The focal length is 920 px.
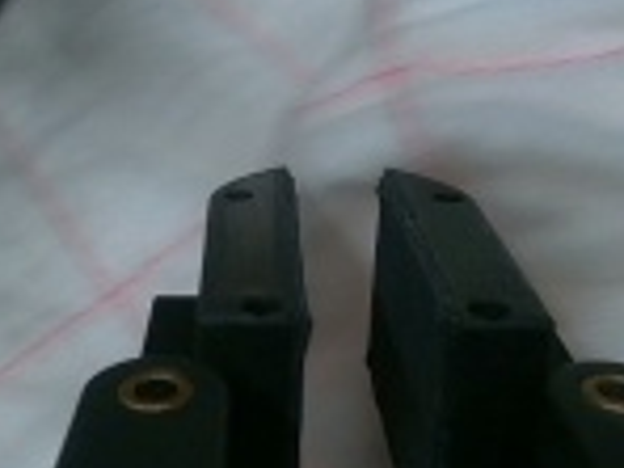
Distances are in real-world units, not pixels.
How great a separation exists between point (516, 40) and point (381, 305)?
0.260 feet

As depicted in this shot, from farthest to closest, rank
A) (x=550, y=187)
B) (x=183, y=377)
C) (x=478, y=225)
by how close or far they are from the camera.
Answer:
(x=550, y=187) → (x=478, y=225) → (x=183, y=377)

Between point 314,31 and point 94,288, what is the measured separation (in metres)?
0.06

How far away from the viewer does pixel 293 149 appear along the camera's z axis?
0.15 meters

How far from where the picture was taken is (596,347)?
0.12 meters

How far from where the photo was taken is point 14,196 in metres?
0.15

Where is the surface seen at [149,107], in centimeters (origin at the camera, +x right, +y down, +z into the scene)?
(-2.9, -2.2, 15.9)

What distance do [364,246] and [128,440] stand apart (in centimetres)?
7.3

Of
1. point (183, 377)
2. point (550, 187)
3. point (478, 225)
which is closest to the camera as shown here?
point (183, 377)

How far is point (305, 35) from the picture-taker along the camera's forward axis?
0.537 ft

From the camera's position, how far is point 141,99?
160 millimetres

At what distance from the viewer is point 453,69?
0.517 feet

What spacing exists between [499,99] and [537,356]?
3.40 inches

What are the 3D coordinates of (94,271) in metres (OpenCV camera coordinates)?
(-0.035, 0.006, 0.145)

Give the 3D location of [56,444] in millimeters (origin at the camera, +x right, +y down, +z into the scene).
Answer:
(-37, 31, 132)

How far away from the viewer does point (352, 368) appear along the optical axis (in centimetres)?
11.7

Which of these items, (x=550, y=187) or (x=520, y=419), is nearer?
(x=520, y=419)

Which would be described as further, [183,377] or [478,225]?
[478,225]

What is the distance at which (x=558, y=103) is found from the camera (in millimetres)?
153

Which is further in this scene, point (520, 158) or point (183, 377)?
point (520, 158)

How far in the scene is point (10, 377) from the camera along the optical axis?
0.14 m
